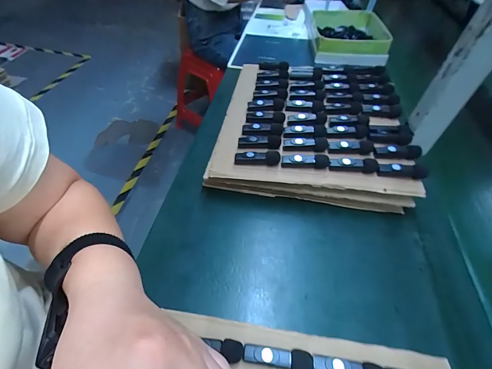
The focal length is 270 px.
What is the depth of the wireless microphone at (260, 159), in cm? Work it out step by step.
Opposite edges: (234, 158), (280, 158)
Real span across the view: about 6.5 cm
Span in pixels = 280 - 234 = 46 px
Depth = focal length * real span / span in pixels = 270 * 6.5 / 46 = 38.2 cm
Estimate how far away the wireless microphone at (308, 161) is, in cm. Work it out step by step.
Opposite edges: (281, 161), (329, 162)
Real span across the view: about 6.8 cm
Span in pixels = sqrt((329 - 281)^2 + (162 - 161)^2) = 48 px
Depth = focal length * real span / span in pixels = 270 * 6.8 / 48 = 38.2 cm
